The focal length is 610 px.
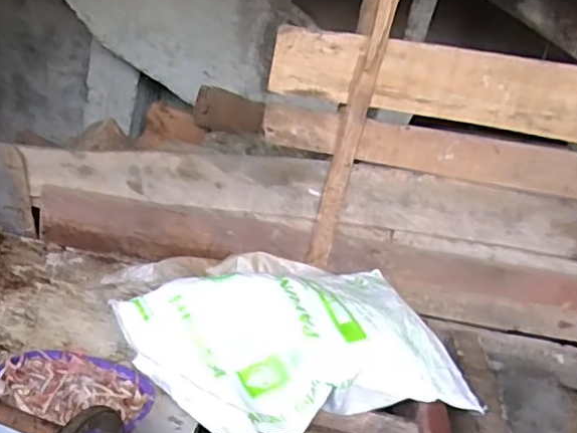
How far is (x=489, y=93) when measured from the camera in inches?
62.81

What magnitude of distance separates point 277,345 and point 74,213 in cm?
83.3

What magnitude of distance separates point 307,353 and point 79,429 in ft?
2.05

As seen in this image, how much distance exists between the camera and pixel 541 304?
175.4 centimetres

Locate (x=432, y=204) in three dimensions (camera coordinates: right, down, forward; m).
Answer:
(0.380, -0.027, 1.724)

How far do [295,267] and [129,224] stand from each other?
493 mm

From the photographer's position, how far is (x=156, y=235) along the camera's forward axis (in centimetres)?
174.3

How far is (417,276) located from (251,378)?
753 millimetres

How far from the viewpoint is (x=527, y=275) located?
68.41 inches

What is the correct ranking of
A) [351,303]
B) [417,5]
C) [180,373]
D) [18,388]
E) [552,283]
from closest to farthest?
[18,388]
[180,373]
[351,303]
[552,283]
[417,5]

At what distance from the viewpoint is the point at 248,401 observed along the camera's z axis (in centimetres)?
112.3

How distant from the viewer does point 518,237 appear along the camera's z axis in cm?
171.4

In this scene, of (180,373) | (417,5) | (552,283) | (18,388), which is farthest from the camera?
(417,5)

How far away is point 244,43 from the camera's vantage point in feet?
8.50

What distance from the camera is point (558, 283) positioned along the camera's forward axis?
5.687ft

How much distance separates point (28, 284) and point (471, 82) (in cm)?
121.9

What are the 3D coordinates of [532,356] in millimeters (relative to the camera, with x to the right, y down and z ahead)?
(658, 389, 1751)

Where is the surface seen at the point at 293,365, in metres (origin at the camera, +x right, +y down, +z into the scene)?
(0.007, 0.287, 1.157)

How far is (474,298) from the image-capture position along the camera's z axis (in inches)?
69.85

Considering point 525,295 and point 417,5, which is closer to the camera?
point 525,295

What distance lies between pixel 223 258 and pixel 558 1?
1646mm

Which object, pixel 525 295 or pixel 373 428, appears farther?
pixel 525 295
